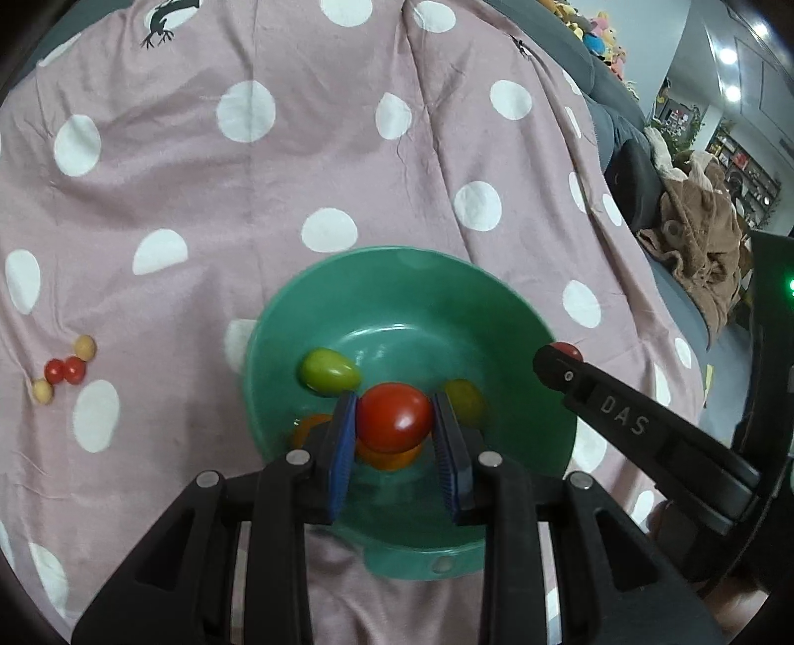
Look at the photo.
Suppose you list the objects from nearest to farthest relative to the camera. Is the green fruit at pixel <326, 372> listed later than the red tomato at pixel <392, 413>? Yes.
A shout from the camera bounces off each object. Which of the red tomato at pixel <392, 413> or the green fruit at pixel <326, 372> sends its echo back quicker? The red tomato.
